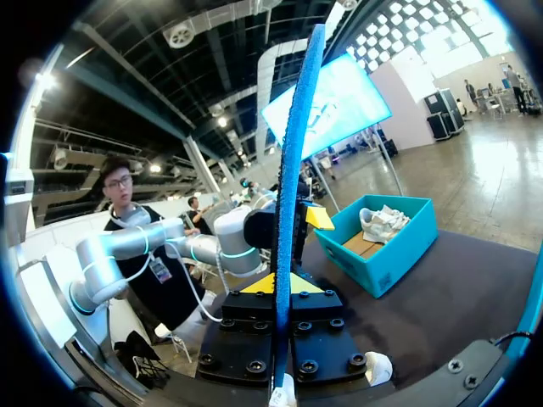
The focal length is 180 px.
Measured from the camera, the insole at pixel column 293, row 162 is 7cm away.
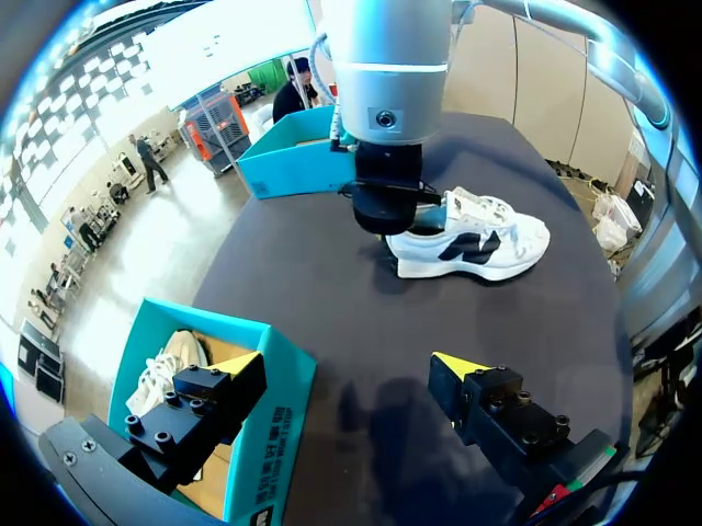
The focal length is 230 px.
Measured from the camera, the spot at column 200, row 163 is 357cm away.
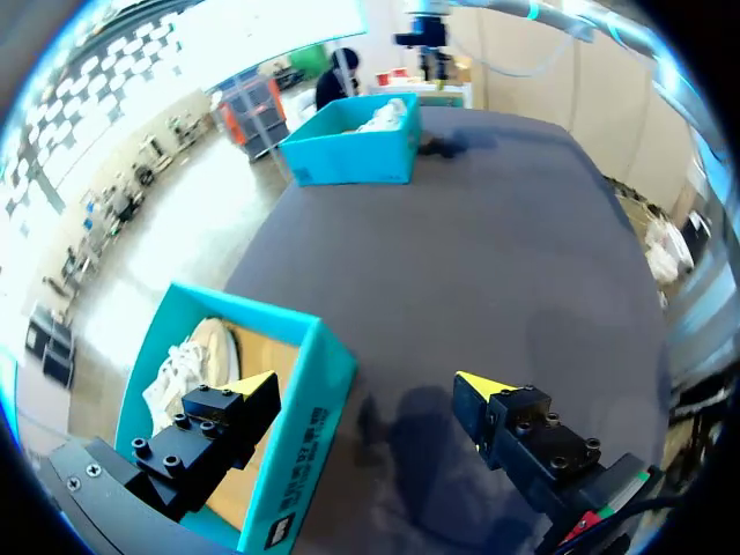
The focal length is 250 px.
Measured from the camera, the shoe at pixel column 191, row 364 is 28cm away.
